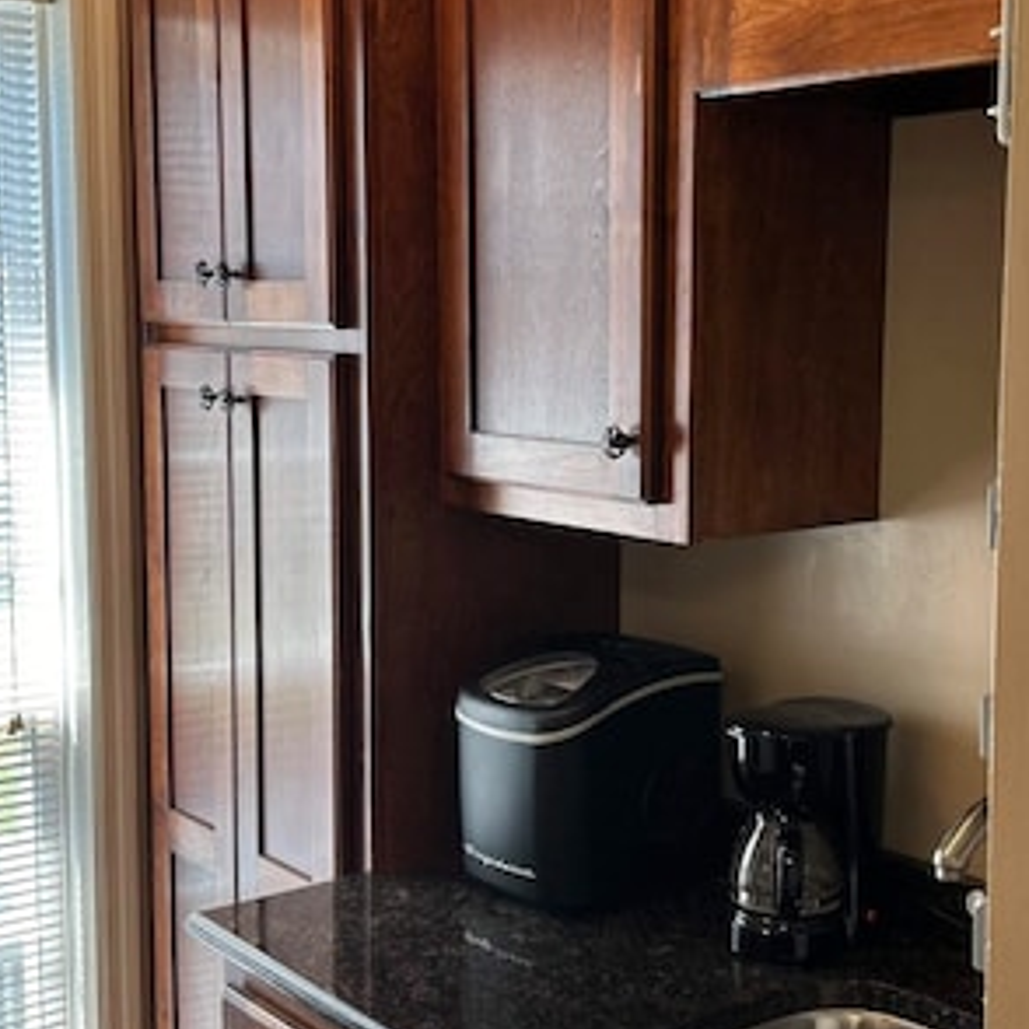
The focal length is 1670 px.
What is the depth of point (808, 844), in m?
1.88
